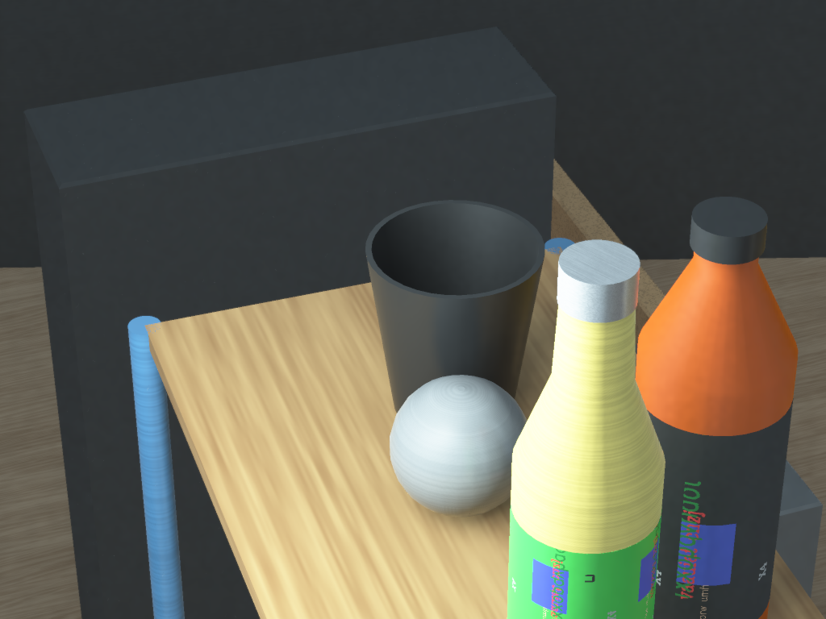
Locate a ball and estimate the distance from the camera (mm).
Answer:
(456,445), 1036 mm

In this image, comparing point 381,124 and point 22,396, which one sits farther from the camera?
point 22,396

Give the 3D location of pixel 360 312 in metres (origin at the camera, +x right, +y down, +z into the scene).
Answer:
(-0.028, 0.002, 1.218)

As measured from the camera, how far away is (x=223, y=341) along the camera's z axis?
1196mm

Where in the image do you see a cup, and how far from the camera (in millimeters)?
[453, 266], 1148 millimeters

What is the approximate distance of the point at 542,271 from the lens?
49.20 inches

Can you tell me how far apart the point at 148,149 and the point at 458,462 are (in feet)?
5.19

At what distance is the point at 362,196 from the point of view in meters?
2.65

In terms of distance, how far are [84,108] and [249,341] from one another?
149.6 cm

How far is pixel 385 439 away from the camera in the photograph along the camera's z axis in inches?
44.39

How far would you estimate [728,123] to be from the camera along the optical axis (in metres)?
3.77

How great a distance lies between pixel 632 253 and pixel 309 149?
1764mm

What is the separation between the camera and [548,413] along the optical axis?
870 millimetres

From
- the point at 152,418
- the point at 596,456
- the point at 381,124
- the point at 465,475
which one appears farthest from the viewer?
the point at 381,124

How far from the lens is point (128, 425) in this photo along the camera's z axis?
271.5cm

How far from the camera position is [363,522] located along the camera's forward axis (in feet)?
3.53

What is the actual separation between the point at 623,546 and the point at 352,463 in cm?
25.4

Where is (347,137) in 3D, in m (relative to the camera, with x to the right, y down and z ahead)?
(-0.075, -0.197, 2.600)

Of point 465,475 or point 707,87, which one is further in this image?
point 707,87
